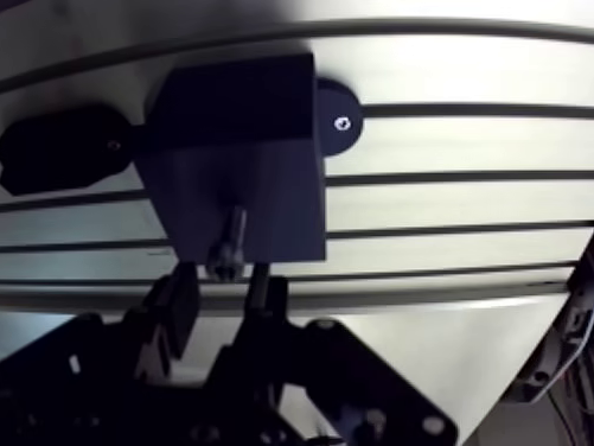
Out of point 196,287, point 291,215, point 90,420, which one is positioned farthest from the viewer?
point 291,215

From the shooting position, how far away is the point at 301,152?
0.172 m

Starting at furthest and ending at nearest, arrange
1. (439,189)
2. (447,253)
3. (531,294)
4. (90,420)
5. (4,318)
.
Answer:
(4,318)
(531,294)
(447,253)
(439,189)
(90,420)

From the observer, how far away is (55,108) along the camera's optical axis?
9.38 inches

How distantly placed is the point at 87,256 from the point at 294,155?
24.7 centimetres

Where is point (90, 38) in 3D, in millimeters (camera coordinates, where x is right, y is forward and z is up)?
(-107, 205, 96)

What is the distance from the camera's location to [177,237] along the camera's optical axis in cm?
21.0

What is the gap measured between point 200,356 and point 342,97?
1.039 feet

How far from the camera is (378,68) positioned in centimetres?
21.7

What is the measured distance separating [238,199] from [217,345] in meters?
0.263

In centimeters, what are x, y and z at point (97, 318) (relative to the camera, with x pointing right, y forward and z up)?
(-6.2, 12.9, -2.9)

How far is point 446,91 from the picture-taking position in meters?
0.224

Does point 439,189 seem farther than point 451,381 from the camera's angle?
No

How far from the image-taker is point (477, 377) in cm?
46.3

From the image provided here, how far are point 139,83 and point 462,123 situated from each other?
0.589 feet

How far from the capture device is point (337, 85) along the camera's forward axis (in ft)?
0.732

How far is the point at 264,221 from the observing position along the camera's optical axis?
7.90 inches

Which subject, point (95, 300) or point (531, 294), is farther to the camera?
point (95, 300)

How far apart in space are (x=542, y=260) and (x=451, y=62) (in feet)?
0.652

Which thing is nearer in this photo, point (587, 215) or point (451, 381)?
point (587, 215)

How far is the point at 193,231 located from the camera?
0.207m

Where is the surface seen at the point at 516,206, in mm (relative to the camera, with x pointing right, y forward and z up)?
(149, 284, 12)

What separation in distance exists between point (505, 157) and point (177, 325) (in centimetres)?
21.3
